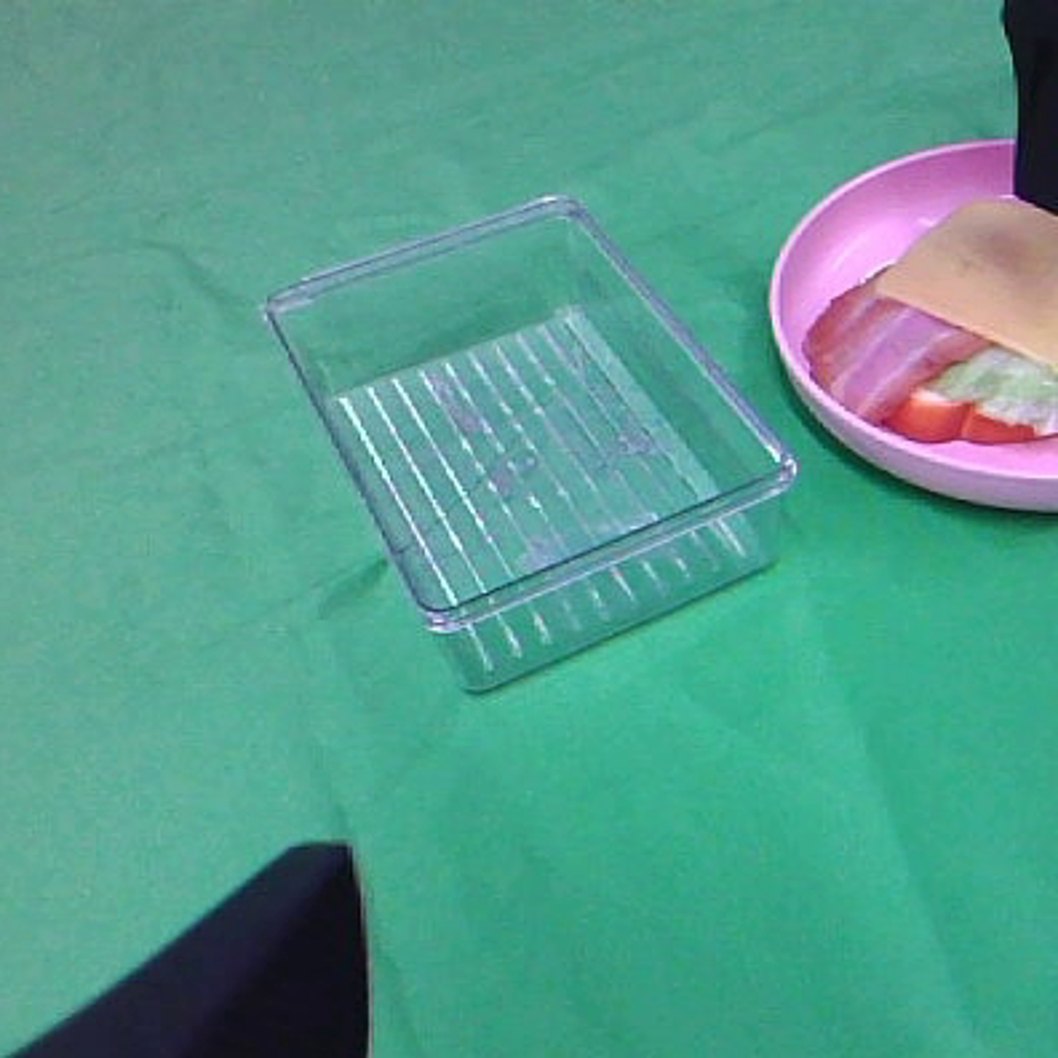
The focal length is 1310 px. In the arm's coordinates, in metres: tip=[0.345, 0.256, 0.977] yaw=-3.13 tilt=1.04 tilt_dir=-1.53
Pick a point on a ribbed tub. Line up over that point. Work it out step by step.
Ribbed tub: at (527, 442)
Going straight down, the gripper lands: below the picture
Error right in the picture ≈ -0.080 m
Error up in the picture ≈ 0.316 m
Picture right, in the arm's axes = (cos(yaw), sin(yaw)) = (cos(-3.13), sin(-3.13)) = (-1.000, -0.012)
Picture up, in the arm's axes = (-sin(yaw), cos(yaw)) = (0.012, -1.000)
Move = error right × picture right + error up × picture up = -0.080 × (-1.000, -0.012) + 0.316 × (0.012, -1.000) = (0.084, -0.315) m
Target = tip + move = (0.345, 0.256) + (0.084, -0.315) = (0.429, -0.059) m
Distance to move = √(0.084² + (-0.315)²) = 0.326 m
Lined up already (within 0.02 m)? 0.326 ≥ 0.02, so no
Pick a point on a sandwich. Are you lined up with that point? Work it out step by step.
Sandwich: at (1040, 335)
Going straight down, the gripper lands: below the picture
Error right in the picture ≈ 0.118 m
Error up in the picture ≈ 0.334 m
Picture right, in the arm's axes = (cos(yaw), sin(yaw)) = (cos(-3.13), sin(-3.13)) = (-1.000, -0.012)
Picture up, in the arm's axes = (-sin(yaw), cos(yaw)) = (0.012, -1.000)
Move = error right × picture right + error up × picture up = 0.118 × (-1.000, -0.012) + 0.334 × (0.012, -1.000) = (-0.114, -0.335) m
Target = tip + move = (0.345, 0.256) + (-0.114, -0.335) = (0.231, -0.079) m
Distance to move = √((-0.114)² + (-0.335)²) = 0.354 m
Lined up (within 0.02 m)? 0.354 ≥ 0.02, so no
